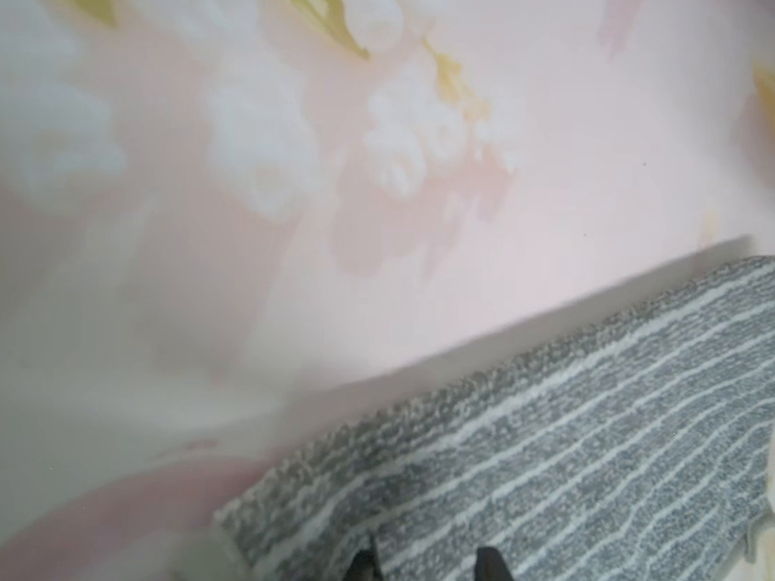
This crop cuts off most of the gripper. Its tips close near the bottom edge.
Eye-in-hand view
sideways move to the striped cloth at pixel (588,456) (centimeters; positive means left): -5
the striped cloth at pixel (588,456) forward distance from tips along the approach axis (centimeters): 6
